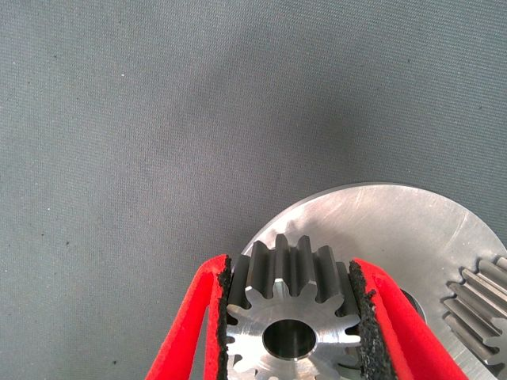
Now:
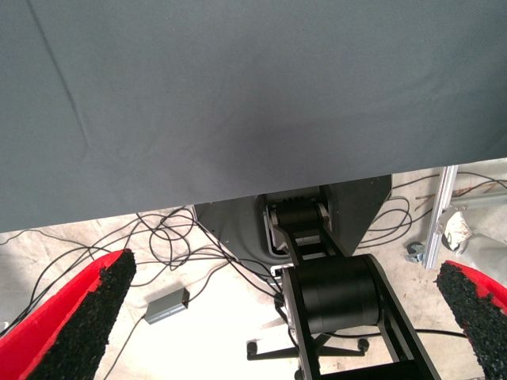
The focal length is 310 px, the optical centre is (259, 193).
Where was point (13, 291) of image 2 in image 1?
out of view
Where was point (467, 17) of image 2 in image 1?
out of view
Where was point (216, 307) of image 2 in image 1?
out of view
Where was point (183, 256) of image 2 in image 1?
out of view
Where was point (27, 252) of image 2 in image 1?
out of view
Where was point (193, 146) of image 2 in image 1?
out of view
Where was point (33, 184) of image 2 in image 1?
out of view
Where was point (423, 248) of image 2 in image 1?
out of view
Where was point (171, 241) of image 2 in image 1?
out of view
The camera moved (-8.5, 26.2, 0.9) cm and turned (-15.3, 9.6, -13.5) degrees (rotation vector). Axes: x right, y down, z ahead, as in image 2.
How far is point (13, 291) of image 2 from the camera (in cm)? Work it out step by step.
Same point in image 1: out of view, so can't triangulate
Depth ≈ 134.0 cm
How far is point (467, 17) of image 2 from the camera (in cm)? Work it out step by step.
Same point in image 1: out of view, so can't triangulate
Depth ≈ 21.5 cm
